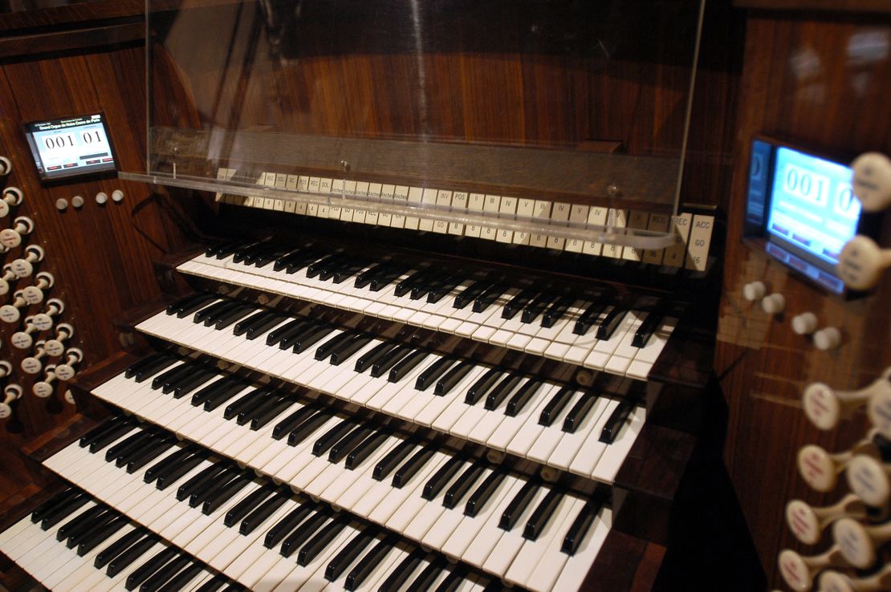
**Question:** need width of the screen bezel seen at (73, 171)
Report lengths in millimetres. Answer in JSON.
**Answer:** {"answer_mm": 149}

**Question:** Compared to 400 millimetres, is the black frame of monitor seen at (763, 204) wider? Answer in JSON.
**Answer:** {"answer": false}

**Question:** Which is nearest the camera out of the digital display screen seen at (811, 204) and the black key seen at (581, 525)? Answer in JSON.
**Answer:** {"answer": "digital display screen"}

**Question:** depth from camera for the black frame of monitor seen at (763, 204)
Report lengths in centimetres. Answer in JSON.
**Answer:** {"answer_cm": 90.9}

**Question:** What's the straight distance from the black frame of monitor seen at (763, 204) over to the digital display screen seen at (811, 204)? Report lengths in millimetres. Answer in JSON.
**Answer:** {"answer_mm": 84}

